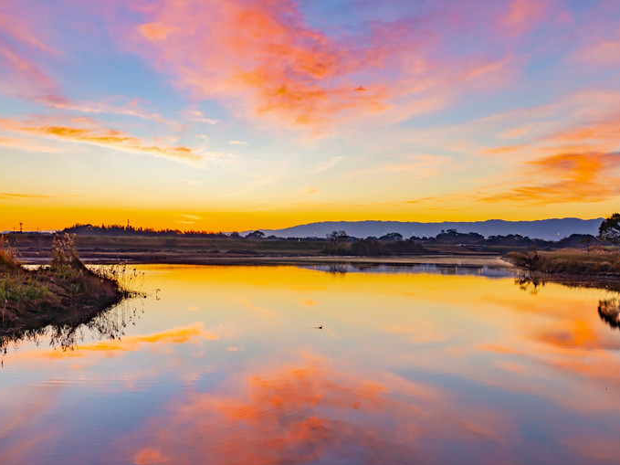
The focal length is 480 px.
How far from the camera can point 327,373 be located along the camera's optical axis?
9.83 meters

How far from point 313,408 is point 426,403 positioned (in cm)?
200

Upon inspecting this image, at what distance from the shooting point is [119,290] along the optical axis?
22522 mm

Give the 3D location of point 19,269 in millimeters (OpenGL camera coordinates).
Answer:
(-11311, -1461, -18671)

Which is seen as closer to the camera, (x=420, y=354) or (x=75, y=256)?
(x=420, y=354)

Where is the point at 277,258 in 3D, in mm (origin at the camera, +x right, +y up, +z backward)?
(-4348, -3642, -63564)

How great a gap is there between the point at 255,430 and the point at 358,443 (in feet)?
4.85

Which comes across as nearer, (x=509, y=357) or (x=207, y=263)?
(x=509, y=357)

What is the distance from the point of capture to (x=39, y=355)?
10812 mm

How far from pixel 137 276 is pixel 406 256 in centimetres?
5264

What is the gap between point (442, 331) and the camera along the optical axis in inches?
594

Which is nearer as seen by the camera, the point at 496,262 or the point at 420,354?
the point at 420,354

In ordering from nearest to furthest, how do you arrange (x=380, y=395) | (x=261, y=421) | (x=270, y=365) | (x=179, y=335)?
(x=261, y=421) → (x=380, y=395) → (x=270, y=365) → (x=179, y=335)

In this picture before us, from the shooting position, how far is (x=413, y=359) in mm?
11317

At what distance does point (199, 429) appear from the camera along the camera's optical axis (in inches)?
264

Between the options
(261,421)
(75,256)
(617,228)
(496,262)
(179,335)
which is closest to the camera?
(261,421)

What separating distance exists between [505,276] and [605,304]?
57.1 feet

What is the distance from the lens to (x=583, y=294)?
85.6 feet

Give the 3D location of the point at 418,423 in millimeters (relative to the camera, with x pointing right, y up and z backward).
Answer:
(1653, -2914, -7179)

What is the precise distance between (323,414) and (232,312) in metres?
10.8

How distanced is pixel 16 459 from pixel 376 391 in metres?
5.63

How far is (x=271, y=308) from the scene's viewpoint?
19139 mm

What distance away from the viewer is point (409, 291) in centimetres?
2614
